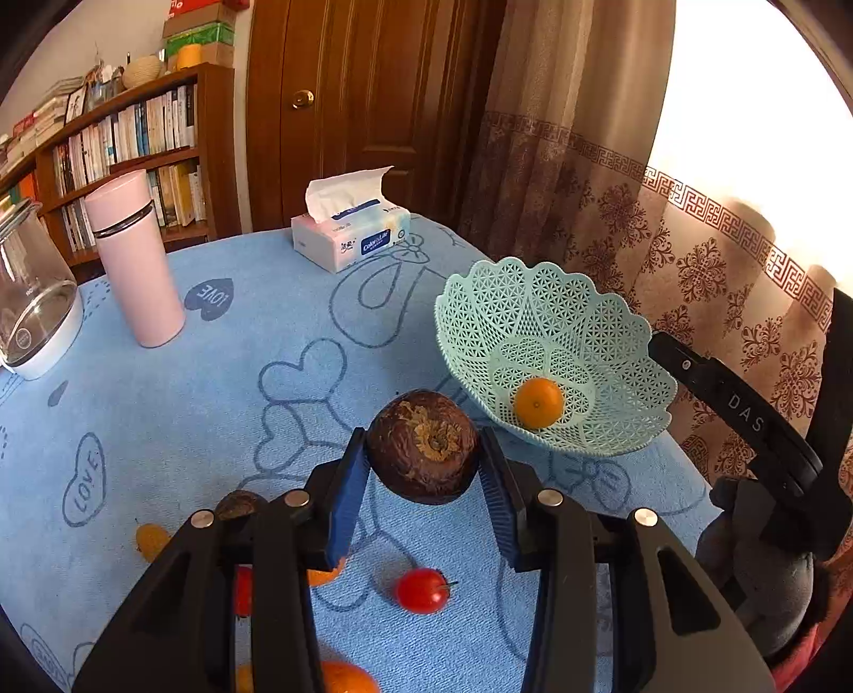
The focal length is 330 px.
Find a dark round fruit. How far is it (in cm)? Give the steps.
Position in the image: (421, 441)
Edge pixels: (383, 408), (465, 490)
Apparent size = √((465 - 383)² + (490 - 408)²) = 116 px
Real size ≈ 4.1 cm
Depth = focal length × real size / apparent size = 330 × 4.1 / 116 = 11.7 cm
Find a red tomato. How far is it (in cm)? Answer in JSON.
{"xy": [421, 590], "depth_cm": 13.4}
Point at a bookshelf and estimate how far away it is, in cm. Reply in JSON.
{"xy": [217, 176], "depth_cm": 76.6}
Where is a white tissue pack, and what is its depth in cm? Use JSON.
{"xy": [351, 222], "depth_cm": 34.9}
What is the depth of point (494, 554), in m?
0.17
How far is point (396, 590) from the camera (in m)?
0.14
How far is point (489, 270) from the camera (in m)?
0.30
